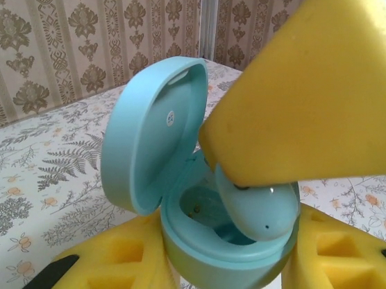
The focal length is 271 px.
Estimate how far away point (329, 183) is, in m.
0.46
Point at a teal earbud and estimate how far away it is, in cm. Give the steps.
Position in the image: (267, 213)
Edge pixels: (222, 199), (291, 216)
Size in the image = sqrt((291 - 222)**2 + (216 - 199)**2) = 71 px
Real size ~ 1.6 cm
Distance = focal length * real size / size in the image = 271 * 1.6 / 71 = 6.1 cm
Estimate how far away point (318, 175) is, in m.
0.04
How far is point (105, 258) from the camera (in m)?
0.06
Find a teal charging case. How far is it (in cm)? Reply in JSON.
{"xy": [229, 251], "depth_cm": 6.2}
